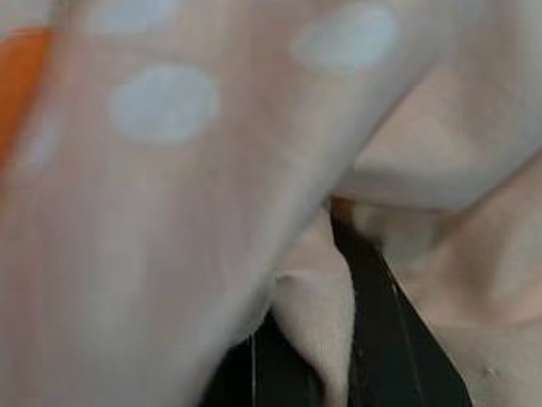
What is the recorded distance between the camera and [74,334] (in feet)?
0.206

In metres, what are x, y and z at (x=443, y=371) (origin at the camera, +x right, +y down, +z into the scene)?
(0.019, 0.018, 0.074)

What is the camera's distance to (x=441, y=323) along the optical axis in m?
0.097

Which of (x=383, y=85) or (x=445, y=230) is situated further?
(x=445, y=230)

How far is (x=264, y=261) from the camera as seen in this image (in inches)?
2.64

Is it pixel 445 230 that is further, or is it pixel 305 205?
pixel 445 230

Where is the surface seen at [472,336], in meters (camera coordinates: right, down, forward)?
(0.028, 0.018, 0.093)

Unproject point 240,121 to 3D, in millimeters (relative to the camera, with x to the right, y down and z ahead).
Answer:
(-3, -8, 68)

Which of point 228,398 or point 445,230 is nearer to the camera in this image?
point 228,398

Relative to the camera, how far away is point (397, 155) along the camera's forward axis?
81 millimetres

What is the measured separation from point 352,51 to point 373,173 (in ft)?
0.058

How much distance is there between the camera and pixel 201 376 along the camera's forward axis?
0.215ft

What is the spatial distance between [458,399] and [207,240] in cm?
3.2

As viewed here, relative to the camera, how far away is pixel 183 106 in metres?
0.068

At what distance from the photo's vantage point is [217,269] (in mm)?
66

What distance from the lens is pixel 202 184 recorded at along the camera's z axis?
6.6 centimetres

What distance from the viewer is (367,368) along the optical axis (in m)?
0.071

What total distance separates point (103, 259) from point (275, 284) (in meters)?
0.018
